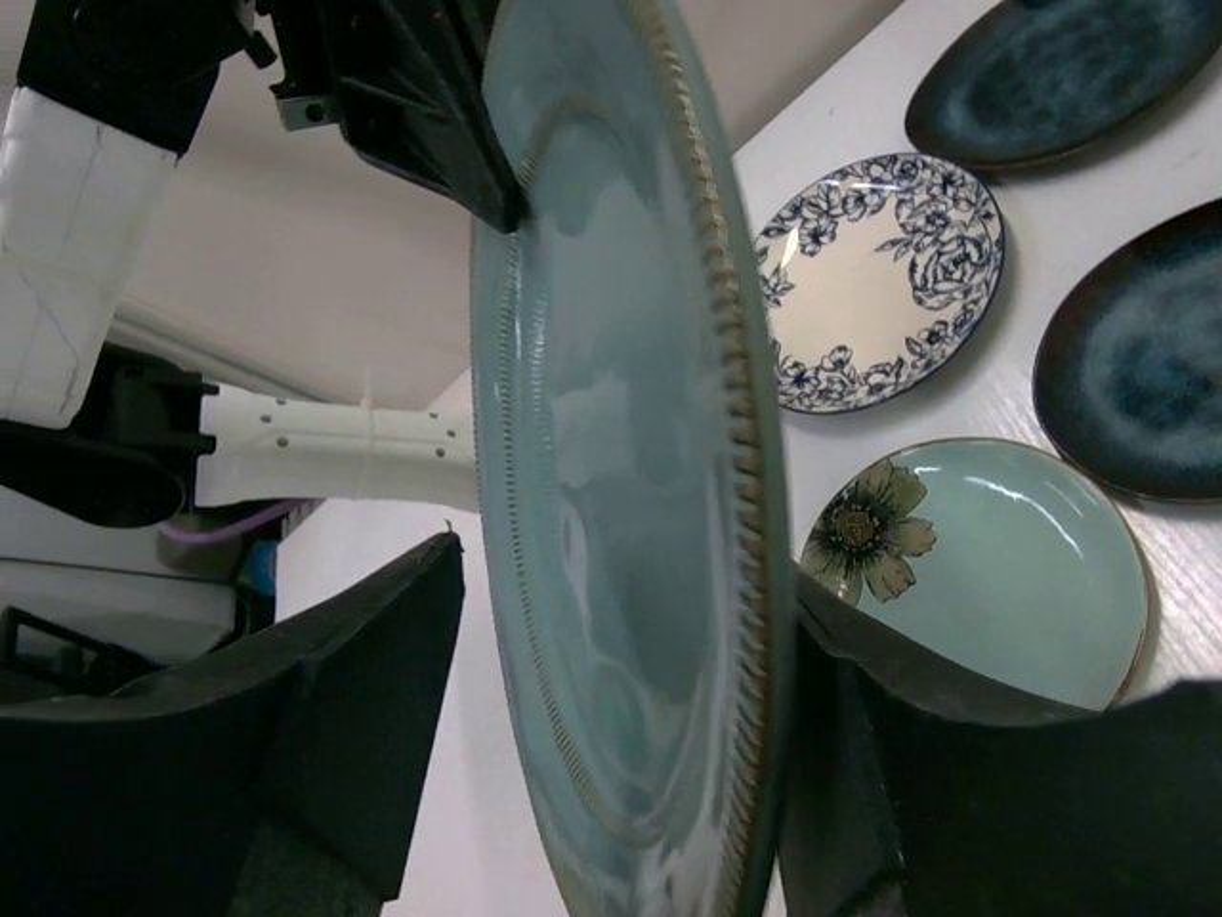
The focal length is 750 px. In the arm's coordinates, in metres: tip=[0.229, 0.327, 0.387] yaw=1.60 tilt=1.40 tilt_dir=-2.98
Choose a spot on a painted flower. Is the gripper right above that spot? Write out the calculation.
Painted flower: pixel (863, 535)
Where the gripper would land: (641, 567)
Offset right in the picture ~ -0.076 m (as if seen from straight overhead; perspective puts the point's pixel right of the landing spot)
Offset up in the picture ~ 0.131 m
Picture right, in the arm's axes = (cos(yaw), sin(yaw)) = (cos(1.60), sin(1.60)) = (-0.029, 1.000)
Picture up, in the arm's axes = (-sin(yaw), cos(yaw)) = (-1.000, -0.029)
Move = offset right * picture right + offset up * picture up = -0.076 * (-0.029, 1.000) + 0.131 * (-1.000, -0.029) = (-0.129, -0.080) m
New position = tip + move = (0.229, 0.327) + (-0.129, -0.080) = (0.100, 0.247) m
Distance to move = sqrt((-0.129)**2 + (-0.080)**2) = 0.152 m
Lined up (within 0.02 m)? 0.152 >= 0.02, so no
